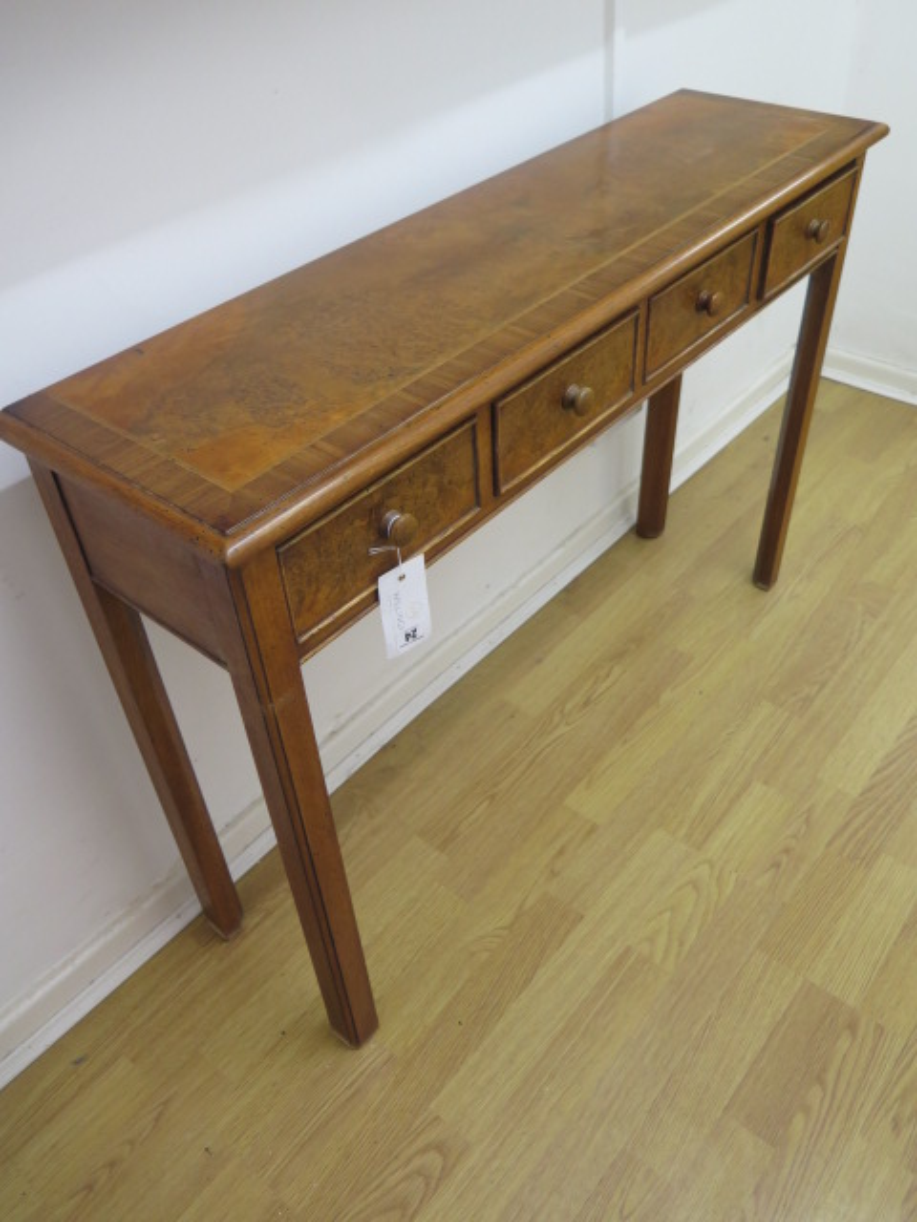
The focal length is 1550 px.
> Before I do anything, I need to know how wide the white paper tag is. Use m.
0.05 m
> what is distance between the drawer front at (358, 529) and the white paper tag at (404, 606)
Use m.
0.11 m
